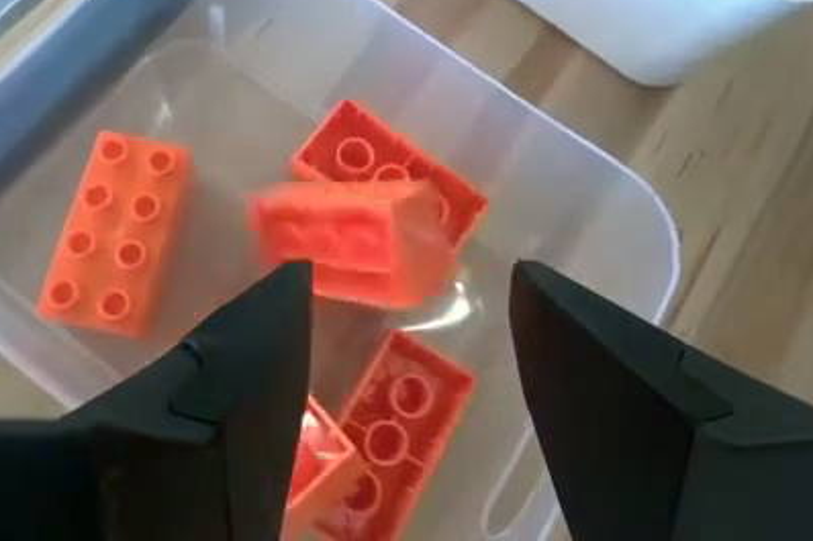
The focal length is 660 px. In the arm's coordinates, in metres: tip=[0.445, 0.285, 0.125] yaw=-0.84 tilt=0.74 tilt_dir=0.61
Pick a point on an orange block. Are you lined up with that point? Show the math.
Orange block: pixel (101, 294)
Where the gripper would land if lowered vertically: (353, 374)
Gap right in the image ~ -0.082 m
Gap up in the image ~ 0.021 m
Image right, in the arm's axes = (cos(yaw), sin(yaw)) = (cos(-0.84), sin(-0.84)) = (0.667, -0.745)
Image up, in the arm's axes = (-sin(yaw), cos(yaw)) = (0.745, 0.667)
Move = gap right * image right + gap up * image up = -0.082 * (0.667, -0.745) + 0.021 * (0.745, 0.667) = (-0.039, 0.075) m
Goal = tip + move = (0.445, 0.285) + (-0.039, 0.075) = (0.406, 0.360) m
Distance to move = sqrt((-0.039)**2 + 0.075**2) = 0.085 m
Lined up (within 0.02 m)? 0.085 >= 0.02, so no
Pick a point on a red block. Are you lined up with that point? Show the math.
Red block: pixel (360, 227)
Where the gripper would land if lowered vertically: (353, 374)
Gap right in the image ~ -0.002 m
Gap up in the image ~ 0.038 m
Image right, in the arm's axes = (cos(yaw), sin(yaw)) = (cos(-0.84), sin(-0.84)) = (0.667, -0.745)
Image up, in the arm's axes = (-sin(yaw), cos(yaw)) = (0.745, 0.667)
Move = gap right * image right + gap up * image up = -0.002 * (0.667, -0.745) + 0.038 * (0.745, 0.667) = (0.027, 0.027) m
Goal = tip + move = (0.445, 0.285) + (0.027, 0.027) = (0.472, 0.312) m
Distance to move = sqrt(0.027**2 + 0.027**2) = 0.038 m
Lined up (within 0.02 m)? 0.038 >= 0.02, so no
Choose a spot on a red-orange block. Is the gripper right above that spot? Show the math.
Red-orange block: pixel (405, 409)
Where the gripper would land if lowered vertically: (353, 374)
Gap right in the image ~ 0.014 m
Gap up in the image ~ -0.013 m
Image right, in the arm's axes = (cos(yaw), sin(yaw)) = (cos(-0.84), sin(-0.84)) = (0.667, -0.745)
Image up, in the arm's axes = (-sin(yaw), cos(yaw)) = (0.745, 0.667)
Move = gap right * image right + gap up * image up = 0.014 * (0.667, -0.745) + (-0.013) * (0.745, 0.667) = (0.000, -0.019) m
Goal = tip + move = (0.445, 0.285) + (0.000, -0.019) = (0.445, 0.266) m
Distance to move = sqrt(0.000**2 + (-0.019)**2) = 0.019 m
Lined up (within 0.02 m)? 0.019 < 0.02, so yes
